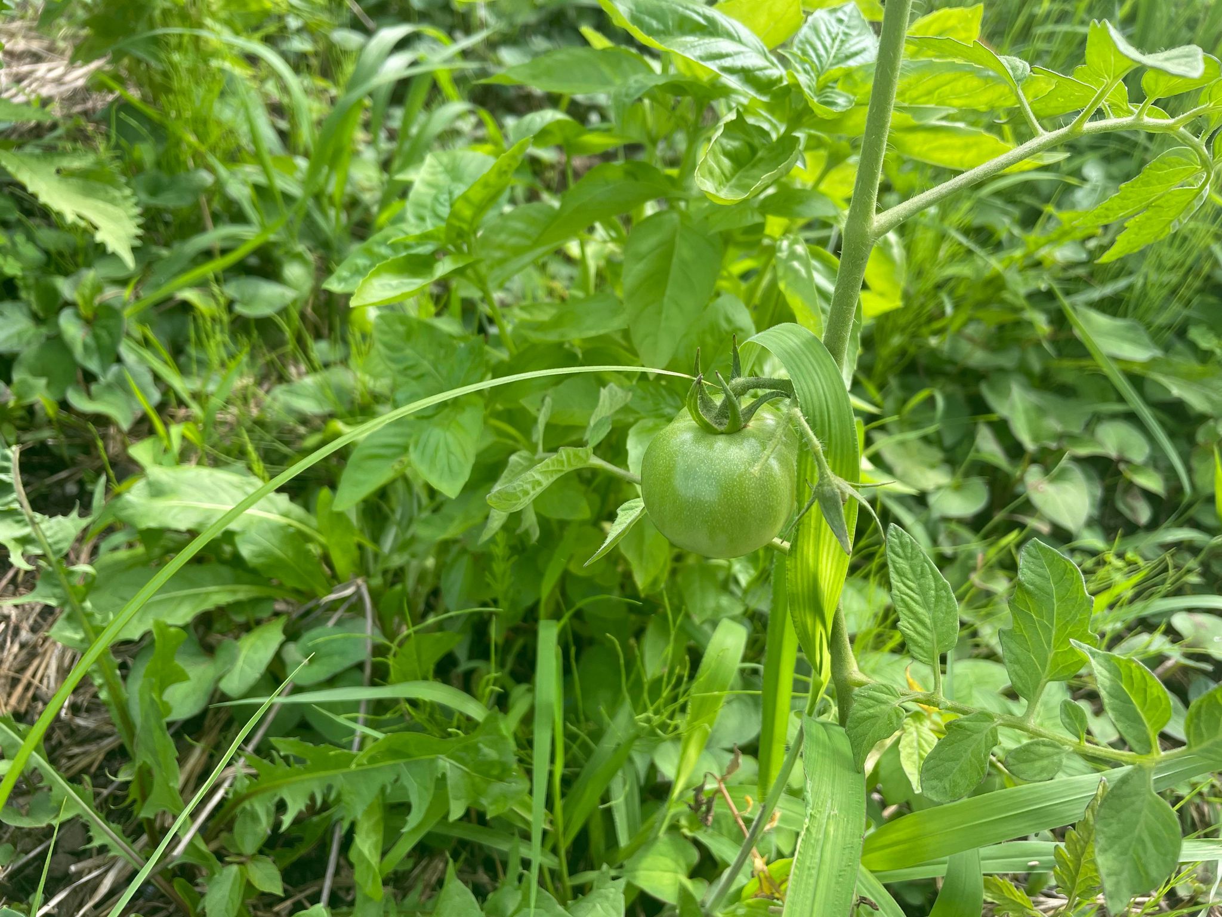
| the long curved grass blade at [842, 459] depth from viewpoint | 337 millimetres |
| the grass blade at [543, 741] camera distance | 429 millimetres |
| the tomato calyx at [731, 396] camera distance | 310 millimetres |
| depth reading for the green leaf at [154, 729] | 449 millimetres |
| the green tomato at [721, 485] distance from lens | 310 millimetres |
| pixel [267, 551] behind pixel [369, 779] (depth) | 101 millimetres |
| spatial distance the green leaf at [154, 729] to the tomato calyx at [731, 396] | 300 millimetres |
